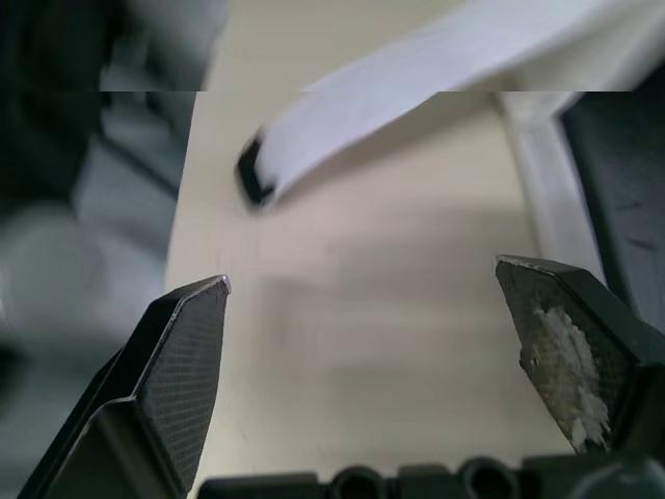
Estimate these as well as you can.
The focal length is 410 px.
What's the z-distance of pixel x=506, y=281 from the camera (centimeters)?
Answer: 9.9 centimeters.
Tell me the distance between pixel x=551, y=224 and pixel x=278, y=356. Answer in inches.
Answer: 4.3 inches.
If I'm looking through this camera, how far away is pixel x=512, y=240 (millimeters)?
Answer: 150 millimeters.
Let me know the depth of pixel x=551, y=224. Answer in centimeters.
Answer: 14.9 centimeters.
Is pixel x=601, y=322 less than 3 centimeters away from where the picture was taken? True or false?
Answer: False.
